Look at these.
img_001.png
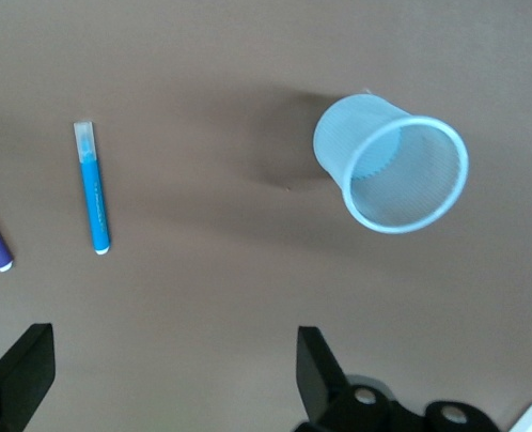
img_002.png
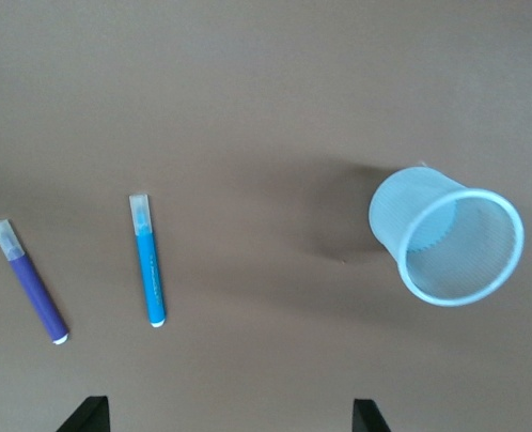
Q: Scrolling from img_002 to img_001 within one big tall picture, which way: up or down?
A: down
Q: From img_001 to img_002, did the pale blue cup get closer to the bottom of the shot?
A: yes
